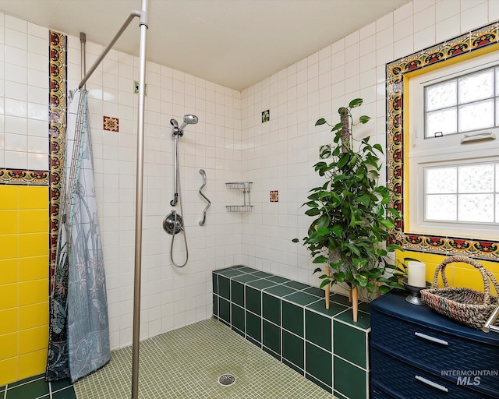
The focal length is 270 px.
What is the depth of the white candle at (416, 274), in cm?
145.6
